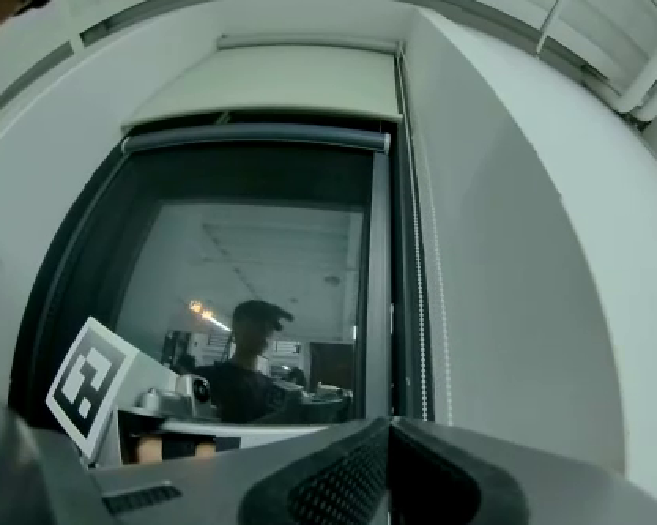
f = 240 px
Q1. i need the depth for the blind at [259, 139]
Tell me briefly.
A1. The blind at [259, 139] lies at roughly 537mm from the camera.

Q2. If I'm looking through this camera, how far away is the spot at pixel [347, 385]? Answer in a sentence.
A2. The picture puts the spot at pixel [347, 385] at a depth of 317mm.

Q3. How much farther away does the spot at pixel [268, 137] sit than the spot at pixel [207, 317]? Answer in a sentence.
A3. The difference in camera distance, the spot at pixel [268, 137] minus the spot at pixel [207, 317], is 152mm.

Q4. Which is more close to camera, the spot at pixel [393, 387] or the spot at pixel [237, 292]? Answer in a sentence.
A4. Of the spot at pixel [393, 387] and the spot at pixel [237, 292], the lower depth value goes to the spot at pixel [393, 387].

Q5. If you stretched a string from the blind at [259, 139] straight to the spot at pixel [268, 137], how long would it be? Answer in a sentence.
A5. Measured in 3D, the distance from the blind at [259, 139] to the spot at pixel [268, 137] is 24mm.

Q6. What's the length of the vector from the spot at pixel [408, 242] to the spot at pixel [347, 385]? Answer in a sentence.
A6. From the spot at pixel [408, 242] to the spot at pixel [347, 385] it is 236mm.

